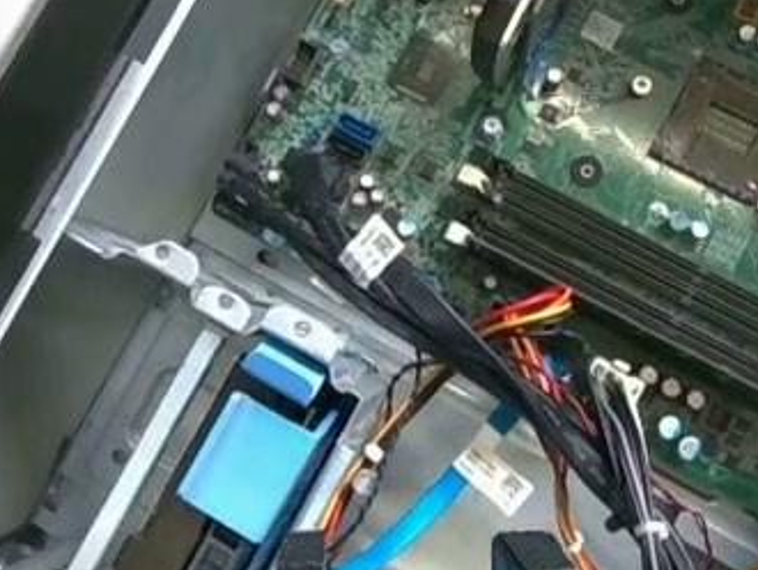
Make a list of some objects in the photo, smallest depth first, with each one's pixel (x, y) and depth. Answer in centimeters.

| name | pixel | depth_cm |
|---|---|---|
| blue plastic latch | [269, 364] | 19.4 |
| blue plastic latch | [253, 460] | 19.7 |

